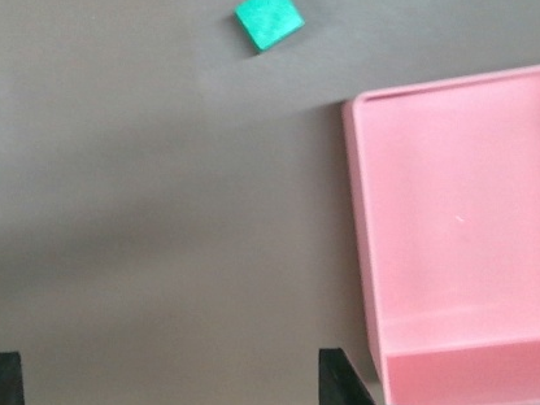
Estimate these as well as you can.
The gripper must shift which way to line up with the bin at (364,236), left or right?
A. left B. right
B
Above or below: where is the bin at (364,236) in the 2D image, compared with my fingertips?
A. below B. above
B
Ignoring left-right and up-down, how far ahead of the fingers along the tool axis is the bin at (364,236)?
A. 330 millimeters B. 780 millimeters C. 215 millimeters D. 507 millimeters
A
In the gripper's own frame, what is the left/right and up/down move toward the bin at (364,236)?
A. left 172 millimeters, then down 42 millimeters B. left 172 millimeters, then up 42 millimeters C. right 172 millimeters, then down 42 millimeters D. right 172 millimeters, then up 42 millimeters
C
